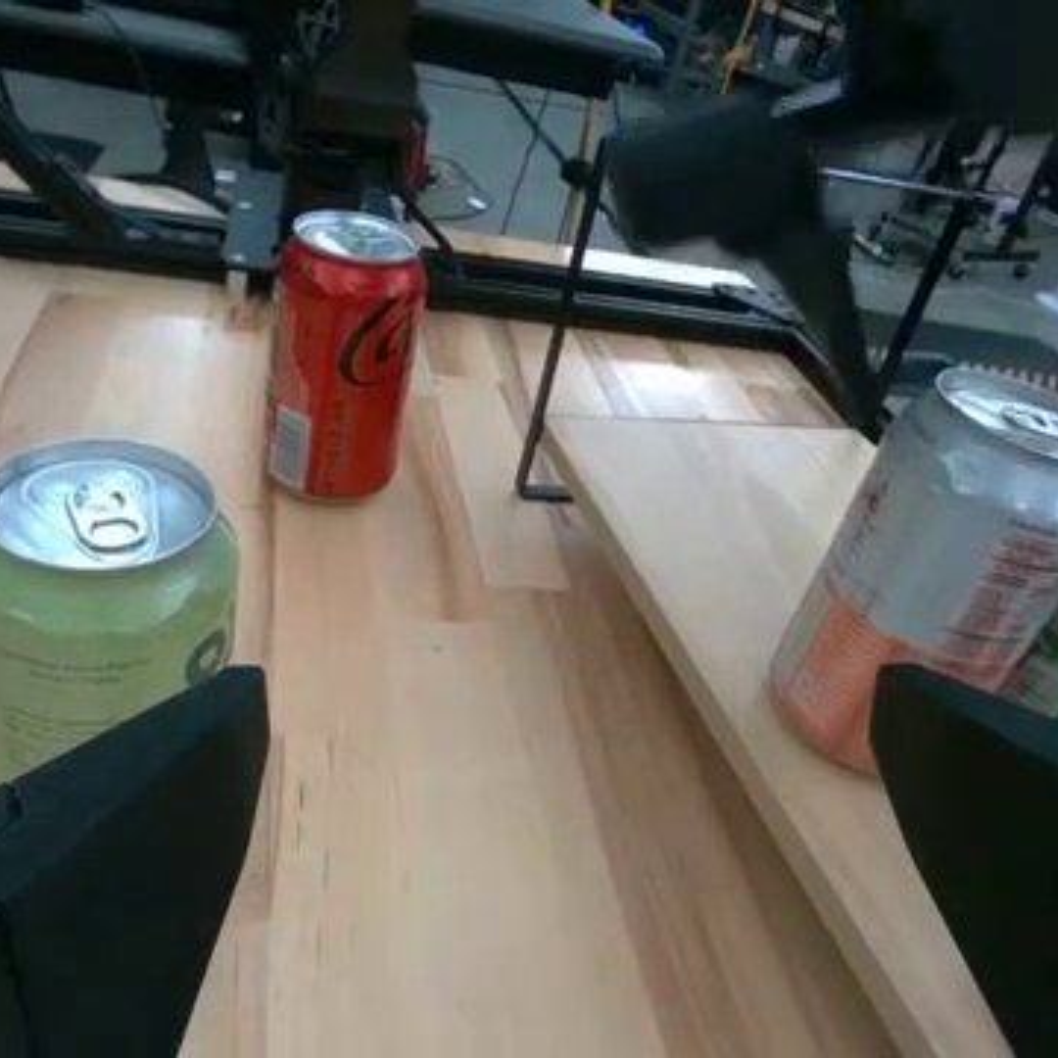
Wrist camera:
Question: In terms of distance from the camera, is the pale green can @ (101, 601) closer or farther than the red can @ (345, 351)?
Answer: closer

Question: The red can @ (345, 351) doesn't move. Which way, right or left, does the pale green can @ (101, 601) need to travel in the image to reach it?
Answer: right

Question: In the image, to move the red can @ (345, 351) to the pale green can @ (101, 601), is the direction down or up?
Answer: down

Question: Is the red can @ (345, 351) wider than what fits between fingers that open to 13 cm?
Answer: no

